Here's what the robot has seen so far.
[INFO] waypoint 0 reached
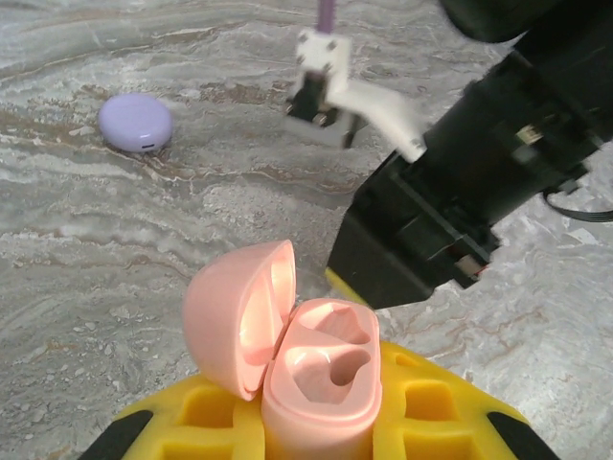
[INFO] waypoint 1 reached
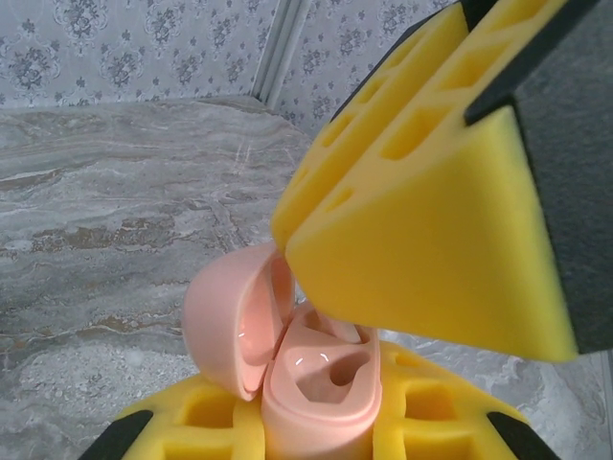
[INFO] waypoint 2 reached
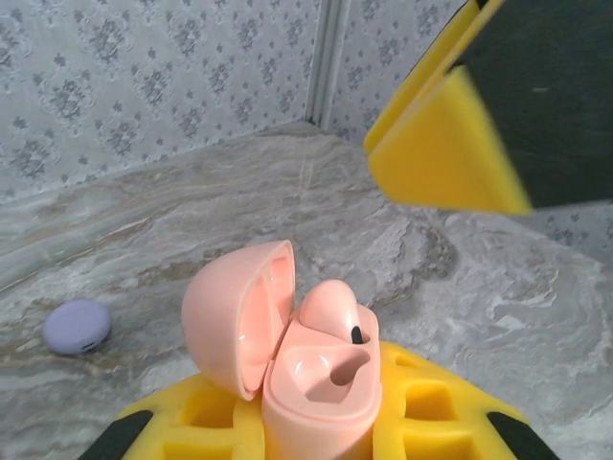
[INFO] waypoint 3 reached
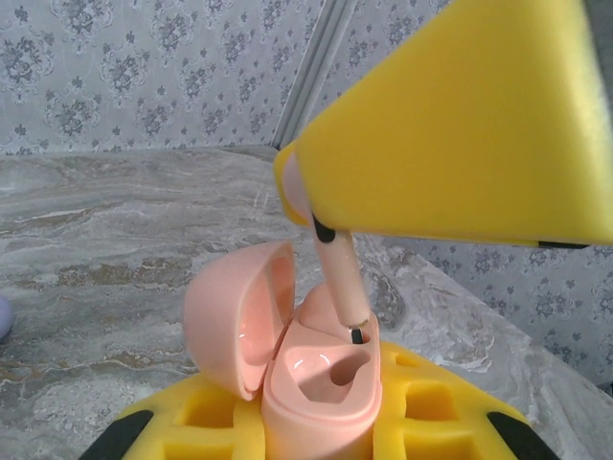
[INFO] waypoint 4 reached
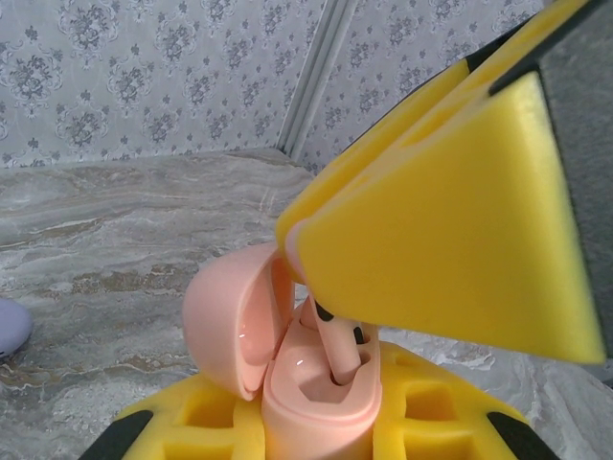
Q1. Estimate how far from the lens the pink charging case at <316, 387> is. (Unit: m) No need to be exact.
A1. The depth is 0.07 meters.

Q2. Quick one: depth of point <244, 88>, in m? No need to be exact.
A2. Somewhere near 0.68 meters.

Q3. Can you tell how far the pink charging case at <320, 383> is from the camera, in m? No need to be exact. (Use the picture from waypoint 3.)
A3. That's 0.07 meters.

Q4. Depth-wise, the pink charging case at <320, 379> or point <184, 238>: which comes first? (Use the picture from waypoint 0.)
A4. The pink charging case at <320, 379> is the nearer one.

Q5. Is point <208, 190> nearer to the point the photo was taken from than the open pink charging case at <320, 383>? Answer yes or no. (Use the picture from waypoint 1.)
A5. No

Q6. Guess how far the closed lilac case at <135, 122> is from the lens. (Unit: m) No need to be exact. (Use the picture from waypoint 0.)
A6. Roughly 0.27 meters.

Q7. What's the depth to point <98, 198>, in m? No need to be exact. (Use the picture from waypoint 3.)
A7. 0.43 meters, roughly.

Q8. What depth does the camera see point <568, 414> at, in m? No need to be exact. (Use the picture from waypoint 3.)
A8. About 0.45 meters from the camera.

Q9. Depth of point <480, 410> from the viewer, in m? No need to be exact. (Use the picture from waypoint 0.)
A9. 0.06 meters from the camera.

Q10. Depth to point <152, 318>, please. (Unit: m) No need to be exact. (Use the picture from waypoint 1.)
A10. Close to 0.29 meters.

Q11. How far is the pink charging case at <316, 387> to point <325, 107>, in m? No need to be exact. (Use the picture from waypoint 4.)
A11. Roughly 0.77 meters.

